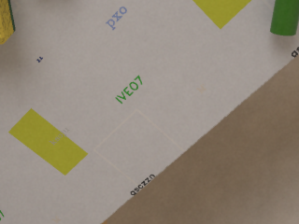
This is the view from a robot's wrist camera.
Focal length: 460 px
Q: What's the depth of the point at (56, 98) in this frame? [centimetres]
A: 40.8 cm.
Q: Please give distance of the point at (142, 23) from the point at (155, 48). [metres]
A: 0.024 m.
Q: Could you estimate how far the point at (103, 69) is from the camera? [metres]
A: 0.398 m.
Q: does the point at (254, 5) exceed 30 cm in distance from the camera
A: Yes.
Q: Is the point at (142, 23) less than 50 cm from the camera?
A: Yes.
